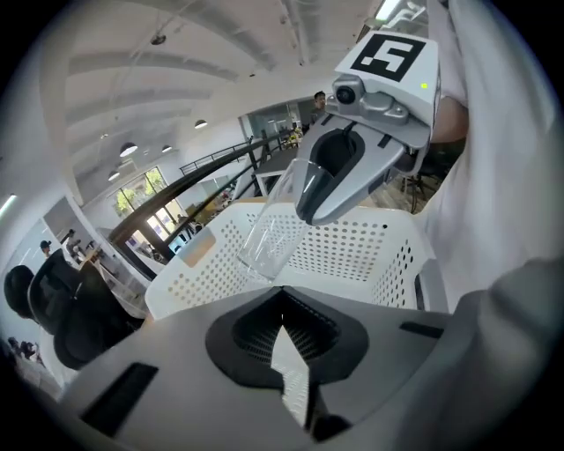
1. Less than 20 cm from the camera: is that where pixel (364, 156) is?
Yes.
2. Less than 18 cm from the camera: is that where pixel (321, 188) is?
Yes.
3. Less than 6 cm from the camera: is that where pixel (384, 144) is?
No.
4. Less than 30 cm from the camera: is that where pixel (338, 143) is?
Yes.
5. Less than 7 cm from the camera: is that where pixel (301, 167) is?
No.
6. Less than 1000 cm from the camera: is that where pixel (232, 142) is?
Yes.
